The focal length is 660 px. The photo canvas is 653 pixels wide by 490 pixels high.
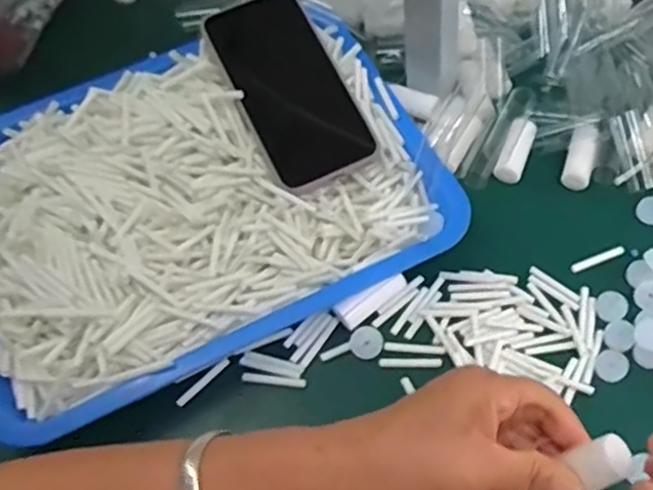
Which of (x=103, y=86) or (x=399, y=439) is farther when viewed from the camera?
(x=103, y=86)

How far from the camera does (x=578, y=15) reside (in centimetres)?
54.0

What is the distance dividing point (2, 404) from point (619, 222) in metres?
0.419

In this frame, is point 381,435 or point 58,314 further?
point 58,314

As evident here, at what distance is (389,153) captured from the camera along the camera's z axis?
487mm

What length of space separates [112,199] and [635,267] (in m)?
0.358

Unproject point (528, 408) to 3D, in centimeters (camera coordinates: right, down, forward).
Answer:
(9.9, 8.0, 30.5)

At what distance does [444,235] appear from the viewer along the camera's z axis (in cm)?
44.3

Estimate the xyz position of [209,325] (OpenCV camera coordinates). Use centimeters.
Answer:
(-7.2, 5.3, 44.0)

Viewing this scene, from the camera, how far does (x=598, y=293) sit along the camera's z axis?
430mm

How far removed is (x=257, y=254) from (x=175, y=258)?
0.170ft

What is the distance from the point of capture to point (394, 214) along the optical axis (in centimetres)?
45.9

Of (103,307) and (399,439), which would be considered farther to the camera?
(103,307)

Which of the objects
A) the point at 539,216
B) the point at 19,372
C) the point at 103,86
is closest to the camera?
the point at 19,372

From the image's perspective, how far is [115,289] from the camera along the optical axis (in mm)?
436

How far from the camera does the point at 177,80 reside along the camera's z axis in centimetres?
50.9

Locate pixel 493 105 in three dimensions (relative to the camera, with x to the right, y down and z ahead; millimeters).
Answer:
(129, -106, 500)

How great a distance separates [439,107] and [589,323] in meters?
0.208

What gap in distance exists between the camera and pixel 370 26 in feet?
1.859

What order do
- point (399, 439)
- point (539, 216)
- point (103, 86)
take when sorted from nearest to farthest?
point (399, 439) < point (539, 216) < point (103, 86)

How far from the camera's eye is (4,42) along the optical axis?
0.584 meters

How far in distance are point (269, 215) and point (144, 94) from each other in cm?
12.8

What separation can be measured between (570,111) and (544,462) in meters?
0.307
